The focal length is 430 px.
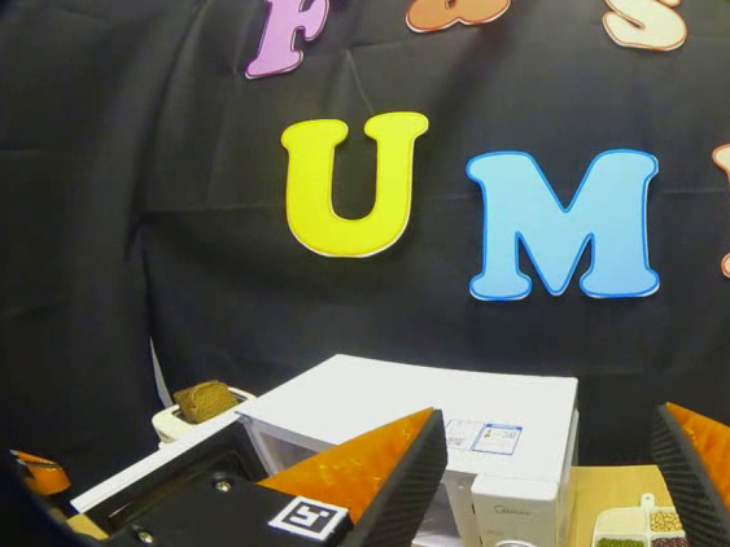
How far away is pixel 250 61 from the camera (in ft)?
2.938

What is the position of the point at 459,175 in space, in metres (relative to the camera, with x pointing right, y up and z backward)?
(0.163, 0.198, -0.706)

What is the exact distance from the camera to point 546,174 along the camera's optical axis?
0.636 m

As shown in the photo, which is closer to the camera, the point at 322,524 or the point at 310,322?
the point at 322,524

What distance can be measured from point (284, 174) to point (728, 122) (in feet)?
2.914

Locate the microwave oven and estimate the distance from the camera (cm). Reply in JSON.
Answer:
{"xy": [484, 454], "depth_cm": 37.0}

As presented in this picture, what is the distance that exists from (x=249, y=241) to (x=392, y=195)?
36.0 centimetres

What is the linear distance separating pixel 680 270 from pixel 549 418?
0.396 m

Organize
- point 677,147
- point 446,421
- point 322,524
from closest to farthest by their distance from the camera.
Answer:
point 322,524 → point 446,421 → point 677,147

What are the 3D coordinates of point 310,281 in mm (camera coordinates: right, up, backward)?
(-114, -20, -856)

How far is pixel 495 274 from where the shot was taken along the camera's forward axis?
69.2cm

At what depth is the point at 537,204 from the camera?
2.125 ft

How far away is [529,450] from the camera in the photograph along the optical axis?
36.1 centimetres

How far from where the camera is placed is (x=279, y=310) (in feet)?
2.942

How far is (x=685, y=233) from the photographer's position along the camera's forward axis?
534 mm

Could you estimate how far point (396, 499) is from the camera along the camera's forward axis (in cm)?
10.2

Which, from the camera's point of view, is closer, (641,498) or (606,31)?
(641,498)

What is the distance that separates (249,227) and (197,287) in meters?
0.241
